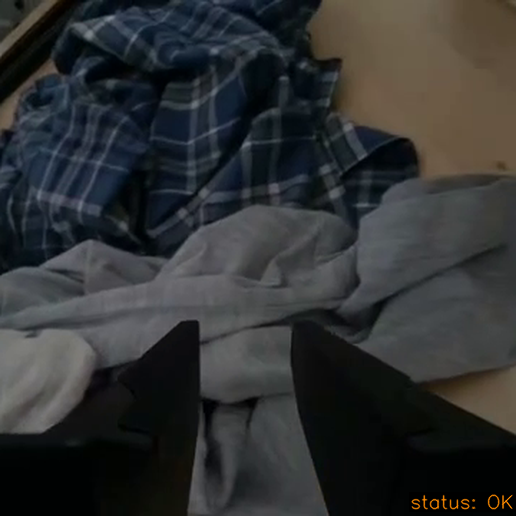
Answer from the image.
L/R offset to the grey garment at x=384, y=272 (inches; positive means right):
+2.5
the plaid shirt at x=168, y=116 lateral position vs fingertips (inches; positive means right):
-1.3
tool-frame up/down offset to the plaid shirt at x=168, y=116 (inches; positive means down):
-1.4
